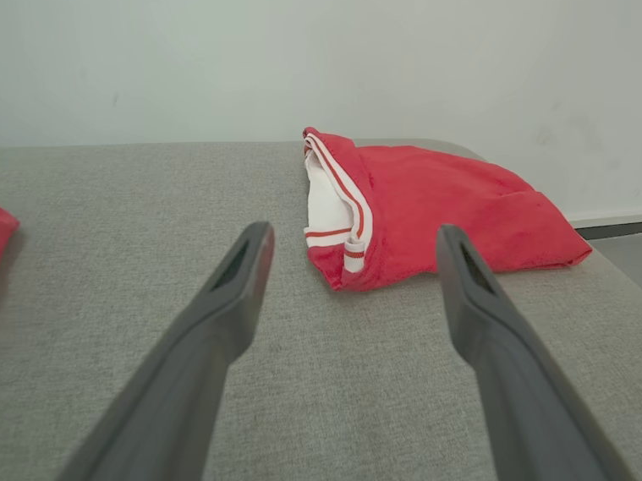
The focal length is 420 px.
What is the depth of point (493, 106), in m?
0.726
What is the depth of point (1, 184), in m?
0.329
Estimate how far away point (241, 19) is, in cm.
56.6
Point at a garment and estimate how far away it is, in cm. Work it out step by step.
Position in the image: (388, 192)
Edges: (308, 209), (555, 207)
Apparent size = √((555 - 308)² + (209 - 207)²) = 247 px
Actual size ≈ 19.5 cm
Depth = focal length × actual size / apparent size = 420 × 19.5 / 247 = 33.2 cm
